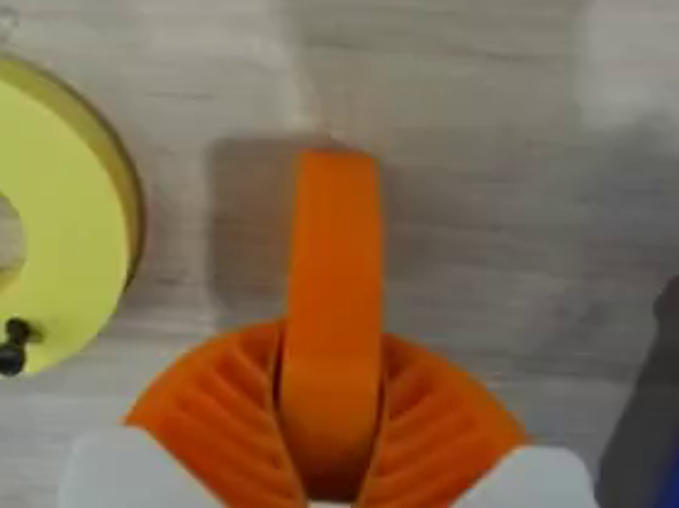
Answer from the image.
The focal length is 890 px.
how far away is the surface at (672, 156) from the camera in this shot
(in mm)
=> 234
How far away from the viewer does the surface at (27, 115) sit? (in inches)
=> 8.2
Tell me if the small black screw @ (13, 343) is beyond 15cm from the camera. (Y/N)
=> Y
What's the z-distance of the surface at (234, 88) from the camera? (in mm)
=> 224
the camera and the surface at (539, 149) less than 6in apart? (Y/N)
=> N
